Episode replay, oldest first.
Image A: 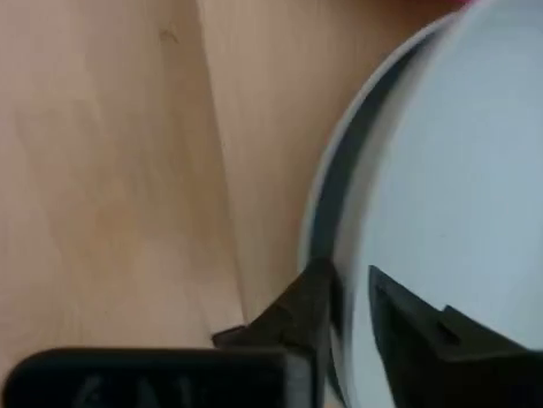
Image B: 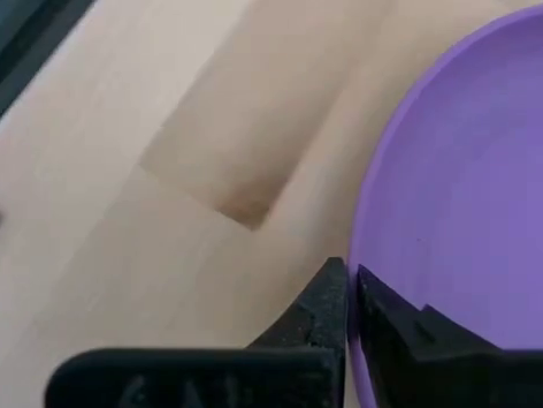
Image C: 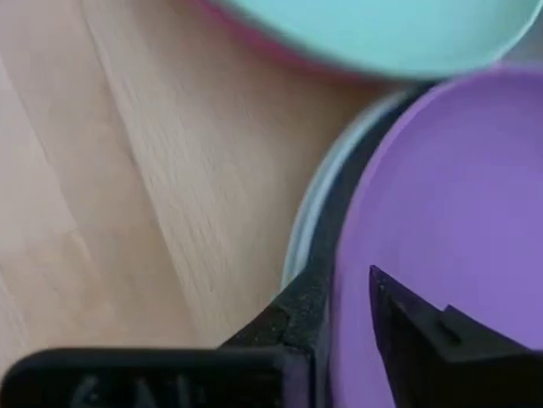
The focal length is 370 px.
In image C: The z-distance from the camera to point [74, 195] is 258 millimetres.
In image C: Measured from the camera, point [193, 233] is 278 millimetres away.
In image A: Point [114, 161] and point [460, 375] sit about 248 millimetres from each other.
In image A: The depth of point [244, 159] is 134 millimetres.
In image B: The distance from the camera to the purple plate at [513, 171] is 128 millimetres.
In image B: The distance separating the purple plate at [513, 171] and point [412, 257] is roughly 51 millimetres.
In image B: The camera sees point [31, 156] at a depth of 134 millimetres.
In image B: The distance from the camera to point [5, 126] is 135 millimetres.
